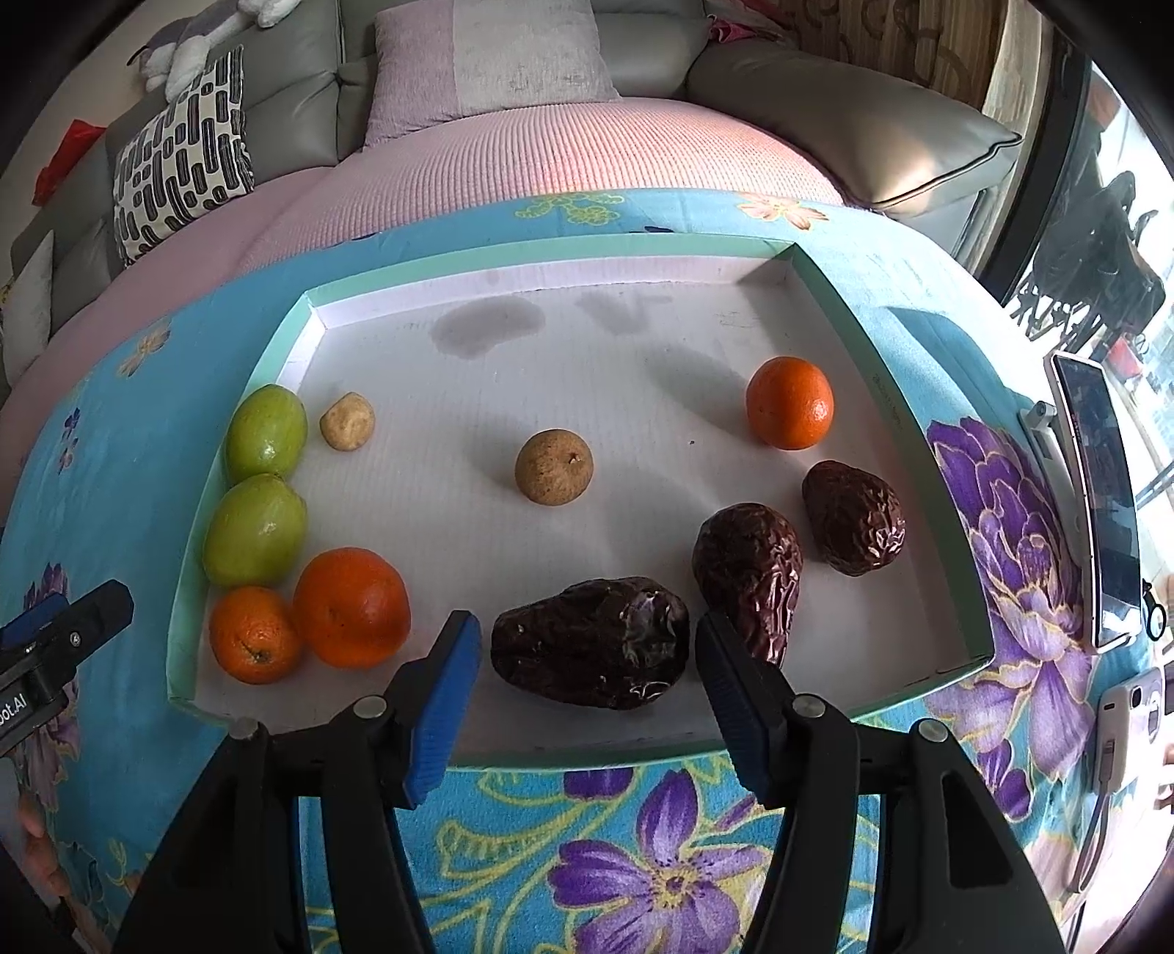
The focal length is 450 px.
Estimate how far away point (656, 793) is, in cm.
11.3
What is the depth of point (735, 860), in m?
0.099
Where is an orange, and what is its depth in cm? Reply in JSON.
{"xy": [352, 614], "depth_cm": 11.4}
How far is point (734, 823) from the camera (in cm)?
10.5
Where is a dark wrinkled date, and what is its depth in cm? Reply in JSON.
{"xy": [748, 558], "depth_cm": 11.8}
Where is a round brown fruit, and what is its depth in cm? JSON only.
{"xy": [552, 472], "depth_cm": 14.3}
